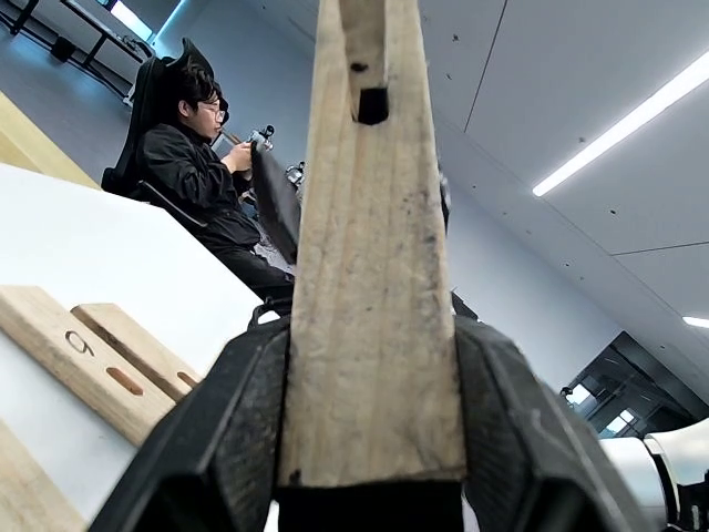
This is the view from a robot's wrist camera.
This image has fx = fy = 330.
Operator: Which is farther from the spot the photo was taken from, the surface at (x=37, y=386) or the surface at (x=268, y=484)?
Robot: surface at (x=37, y=386)
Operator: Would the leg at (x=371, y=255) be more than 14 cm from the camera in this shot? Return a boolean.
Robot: False
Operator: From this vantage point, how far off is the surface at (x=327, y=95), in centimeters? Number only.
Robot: 10.6
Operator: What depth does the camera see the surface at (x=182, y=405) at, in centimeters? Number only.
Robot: 6.0
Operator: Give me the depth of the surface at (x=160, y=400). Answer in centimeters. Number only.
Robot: 27.1
